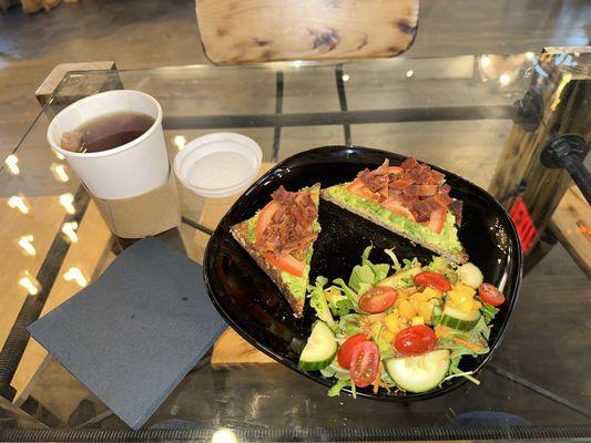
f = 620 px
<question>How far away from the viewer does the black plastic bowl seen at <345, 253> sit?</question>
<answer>50.4 centimeters.</answer>
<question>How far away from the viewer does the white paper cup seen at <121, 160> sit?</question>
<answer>46.1 centimeters.</answer>
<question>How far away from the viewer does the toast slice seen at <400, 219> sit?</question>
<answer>51.7 centimeters.</answer>
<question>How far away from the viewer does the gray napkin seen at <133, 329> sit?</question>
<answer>45.2 centimeters.</answer>
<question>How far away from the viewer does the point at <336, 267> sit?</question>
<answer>49.4 centimeters.</answer>
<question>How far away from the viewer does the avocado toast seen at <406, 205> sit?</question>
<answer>51.3 centimeters.</answer>
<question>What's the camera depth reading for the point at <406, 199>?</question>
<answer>51.2 centimeters.</answer>
